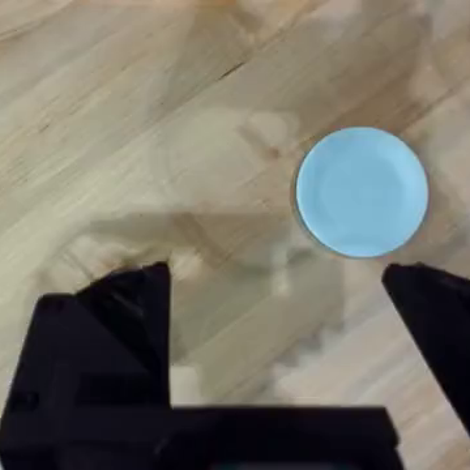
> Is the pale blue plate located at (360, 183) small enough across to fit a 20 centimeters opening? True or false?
True.
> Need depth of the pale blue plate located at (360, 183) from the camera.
~0.420 meters.
